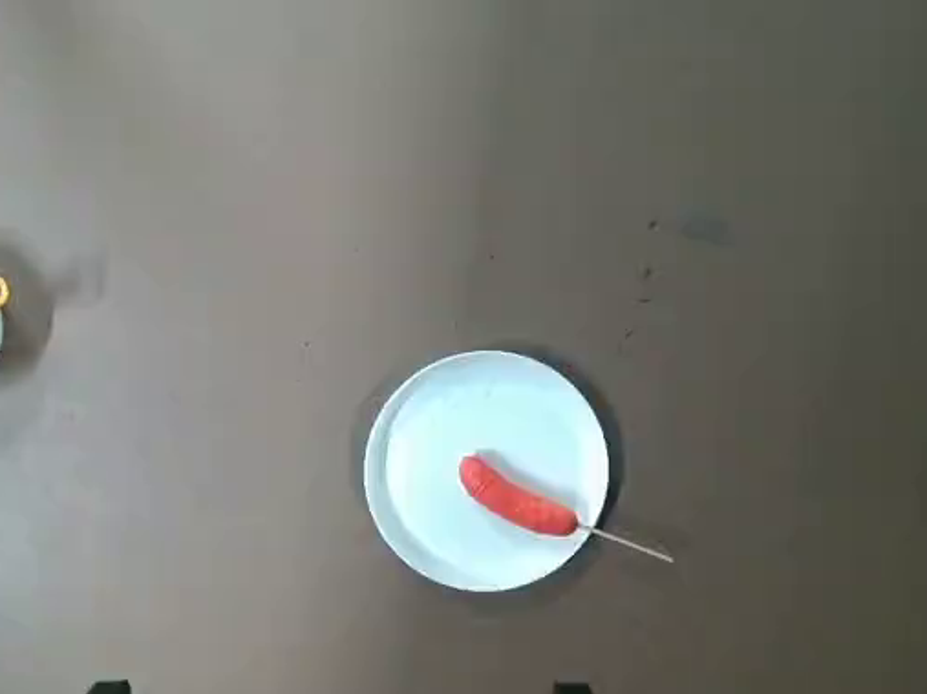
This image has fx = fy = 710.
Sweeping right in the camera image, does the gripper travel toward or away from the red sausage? toward
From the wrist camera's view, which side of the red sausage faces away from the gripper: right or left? right
